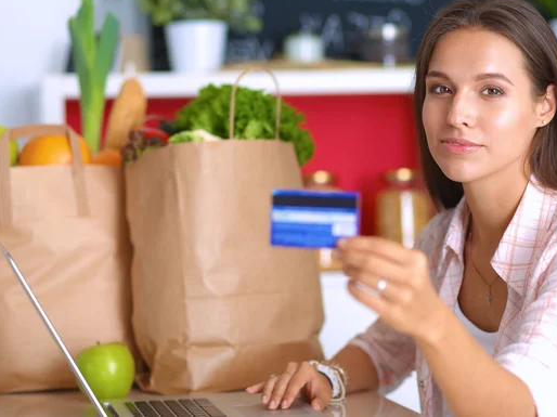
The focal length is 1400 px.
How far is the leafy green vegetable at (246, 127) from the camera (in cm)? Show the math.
Endpoints: (176, 111), (314, 149)
Actual span ≈ 22.2 cm
Span in pixels = sqrt((314 - 176)^2 + (149 - 111)^2) = 143 px
Distance from the camera = focal length * actual span / span in pixels = 1400 * 22.2 / 143 = 217.3 cm
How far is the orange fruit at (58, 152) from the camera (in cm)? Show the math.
Endpoints: (19, 154), (90, 151)
Actual span ≈ 11.1 cm
Span in pixels = sqrt((90 - 19)^2 + (154 - 151)^2) = 71 px
Distance from the camera = focal length * actual span / span in pixels = 1400 * 11.1 / 71 = 218.9 cm
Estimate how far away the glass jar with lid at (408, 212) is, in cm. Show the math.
Endpoints: (405, 167), (405, 246)
Actual span ≈ 19.5 cm
Span in pixels = 246 - 167 = 79 px
Distance from the camera = focal length * actual span / span in pixels = 1400 * 19.5 / 79 = 345.6 cm
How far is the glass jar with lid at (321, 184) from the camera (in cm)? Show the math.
Endpoints: (318, 169), (337, 270)
Actual span ≈ 25.1 cm
Span in pixels = sqrt((337 - 318)^2 + (270 - 169)^2) = 103 px
Distance from the camera = focal length * actual span / span in pixels = 1400 * 25.1 / 103 = 341.2 cm
